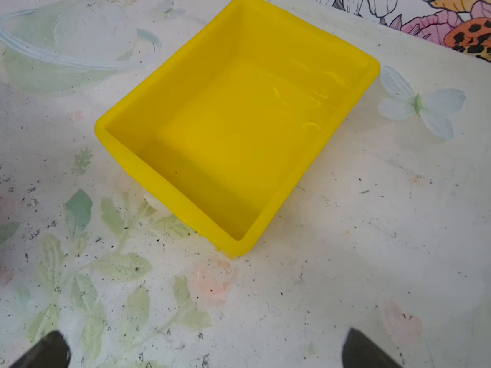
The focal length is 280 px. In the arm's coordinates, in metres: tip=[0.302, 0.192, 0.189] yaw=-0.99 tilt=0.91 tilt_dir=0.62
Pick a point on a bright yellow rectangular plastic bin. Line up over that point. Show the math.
Bright yellow rectangular plastic bin: pixel (217, 134)
Spot straight below the gripper: (210, 330)
Error right in the image ≈ 0.011 m
Error up in the image ≈ 0.195 m
Image right, in the arm's axes = (cos(yaw), sin(yaw)) = (cos(-0.99), sin(-0.99)) = (0.549, -0.836)
Image up, in the arm's axes = (-sin(yaw), cos(yaw)) = (0.836, 0.549)
Move = error right × image right + error up × image up = 0.011 × (0.549, -0.836) + 0.195 × (0.836, 0.549) = (0.169, 0.098) m
Target = tip + move = (0.302, 0.192) + (0.169, 0.098) = (0.471, 0.290) m
Length of the move = √(0.169² + 0.098²) = 0.195 m
Lined up before moving (within 0.02 m)? 0.195 ≥ 0.02, so no
